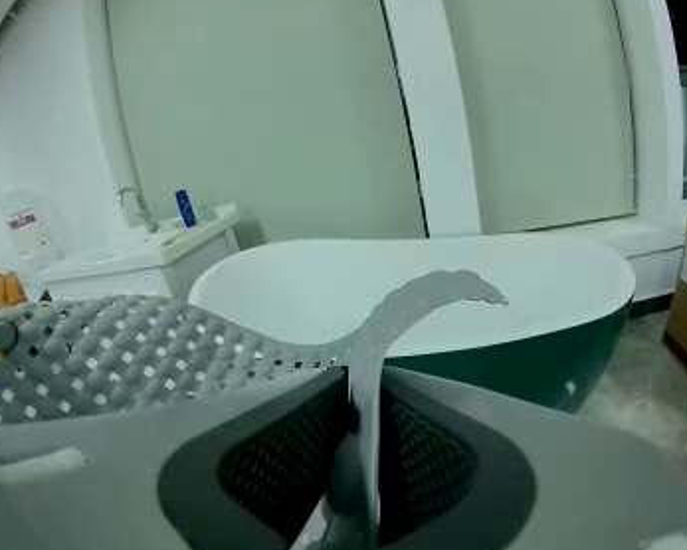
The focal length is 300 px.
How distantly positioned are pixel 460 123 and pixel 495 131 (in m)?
0.212

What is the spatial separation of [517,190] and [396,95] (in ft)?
2.081

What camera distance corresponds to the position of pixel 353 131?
3.780ft

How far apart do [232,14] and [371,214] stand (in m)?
1.138

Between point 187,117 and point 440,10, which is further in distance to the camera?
point 187,117

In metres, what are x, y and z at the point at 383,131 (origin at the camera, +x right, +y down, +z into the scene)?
(0.160, -0.584, 1.126)

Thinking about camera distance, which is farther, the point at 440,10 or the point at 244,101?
the point at 244,101

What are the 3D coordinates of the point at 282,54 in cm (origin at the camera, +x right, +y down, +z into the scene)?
(-27.8, -93.2, 106.2)

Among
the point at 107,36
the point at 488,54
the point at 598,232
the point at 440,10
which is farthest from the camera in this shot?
the point at 107,36

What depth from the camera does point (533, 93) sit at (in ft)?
2.926

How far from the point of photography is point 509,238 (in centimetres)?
99.4

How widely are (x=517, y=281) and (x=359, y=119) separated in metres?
0.890

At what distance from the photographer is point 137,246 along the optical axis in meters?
1.277

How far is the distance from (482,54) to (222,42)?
1.146 metres

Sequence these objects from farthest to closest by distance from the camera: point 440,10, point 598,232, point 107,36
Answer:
point 107,36, point 598,232, point 440,10

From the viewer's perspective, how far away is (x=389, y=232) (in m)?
1.316

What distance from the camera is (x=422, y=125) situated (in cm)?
94.6

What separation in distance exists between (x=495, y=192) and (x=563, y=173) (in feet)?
0.992

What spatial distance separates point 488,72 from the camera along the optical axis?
0.900 meters

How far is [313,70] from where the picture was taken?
1.068 metres

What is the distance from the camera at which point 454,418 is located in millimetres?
75

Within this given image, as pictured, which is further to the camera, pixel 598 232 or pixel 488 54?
pixel 598 232

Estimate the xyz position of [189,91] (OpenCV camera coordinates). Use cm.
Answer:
(-78.2, -87.4, 122.5)
